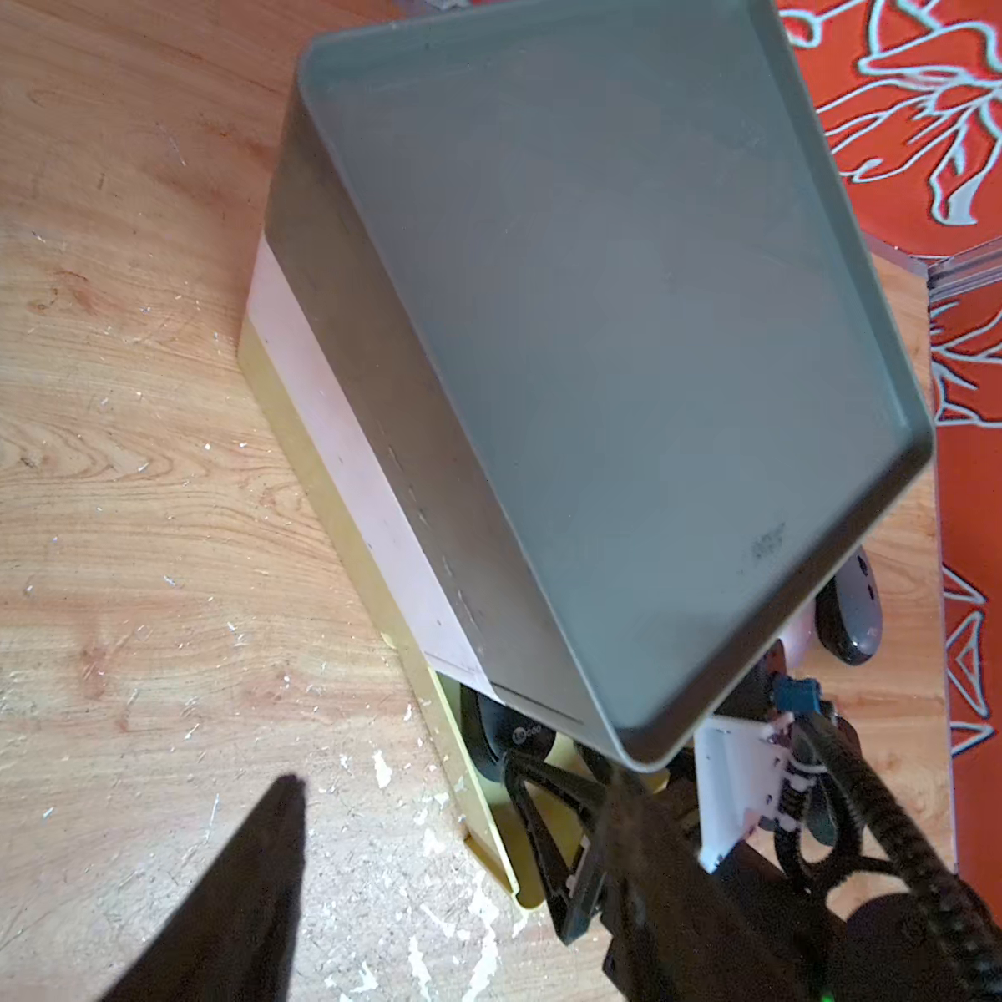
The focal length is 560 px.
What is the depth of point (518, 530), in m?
0.149
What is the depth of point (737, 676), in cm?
16.9
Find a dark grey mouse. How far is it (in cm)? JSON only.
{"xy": [849, 620], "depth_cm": 49.7}
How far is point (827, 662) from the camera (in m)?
0.524
